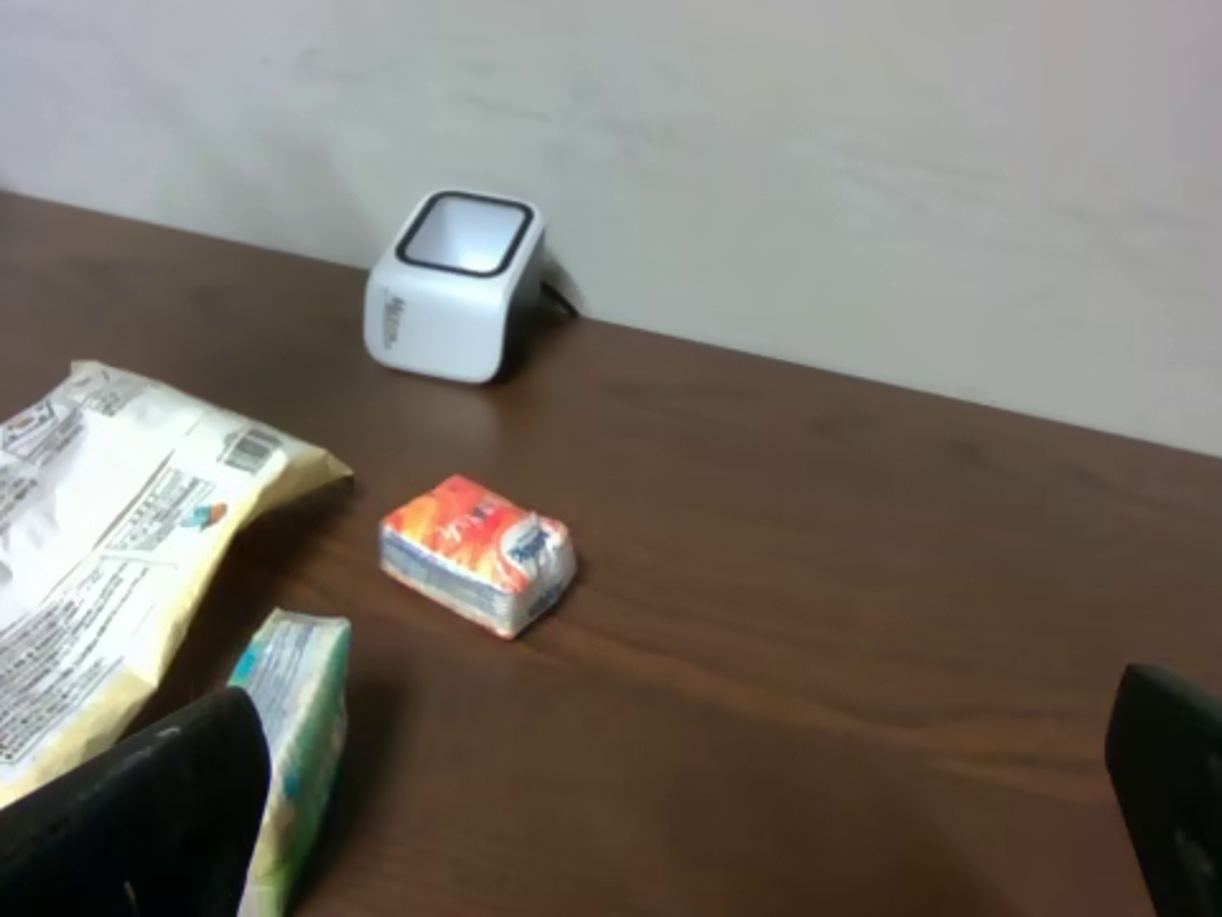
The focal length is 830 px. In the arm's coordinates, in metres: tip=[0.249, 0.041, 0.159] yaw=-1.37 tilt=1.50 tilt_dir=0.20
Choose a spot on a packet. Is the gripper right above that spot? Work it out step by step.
Packet: pixel (44, 559)
Going straight down, the gripper lands: below the picture
Offset right in the picture ≈ -0.210 m
Offset up in the picture ≈ 0.168 m
Picture right, in the arm's axes = (cos(yaw), sin(yaw)) = (cos(-1.37), sin(-1.37)) = (0.199, -0.980)
Picture up, in the arm's axes = (-sin(yaw), cos(yaw)) = (0.980, 0.199)
Move = offset right * picture right + offset up * picture up = -0.210 * (0.199, -0.980) + 0.168 * (0.980, 0.199) = (0.123, 0.239) m
New position = tip + move = (0.249, 0.041) + (0.123, 0.239) = (0.372, 0.280) m
Length of the move = sqrt(0.123^2 + 0.239^2) = 0.269 m
Lined up (within 0.02 m)? 0.269 >= 0.02, so no
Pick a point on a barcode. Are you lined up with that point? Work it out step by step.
Barcode: pixel (253, 449)
Going straight down, the gripper lands: below the picture
Offset right in the picture ≈ -0.165 m
Offset up in the picture ≈ 0.236 m
Picture right, in the arm's axes = (cos(yaw), sin(yaw)) = (cos(-1.37), sin(-1.37)) = (0.199, -0.980)
Picture up, in the arm's axes = (-sin(yaw), cos(yaw)) = (0.980, 0.199)
Move = offset right * picture right + offset up * picture up = -0.165 * (0.199, -0.980) + 0.236 * (0.980, 0.199) = (0.198, 0.209) m
New position = tip + move = (0.249, 0.041) + (0.198, 0.209) = (0.447, 0.250) m
Length of the move = sqrt(0.198^2 + 0.209^2) = 0.288 m
Lined up (within 0.02 m)? 0.288 >= 0.02, so no
